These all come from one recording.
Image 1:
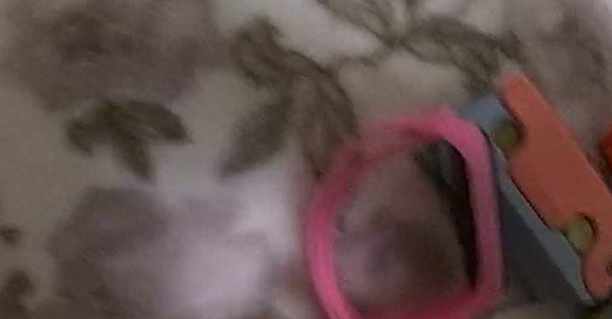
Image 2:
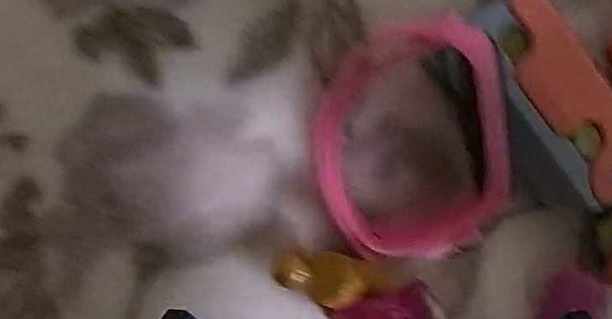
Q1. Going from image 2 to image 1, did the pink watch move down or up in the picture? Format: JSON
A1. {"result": "down"}

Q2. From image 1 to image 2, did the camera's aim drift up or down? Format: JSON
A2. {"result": "down"}

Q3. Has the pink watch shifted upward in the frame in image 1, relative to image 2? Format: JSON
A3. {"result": "no"}

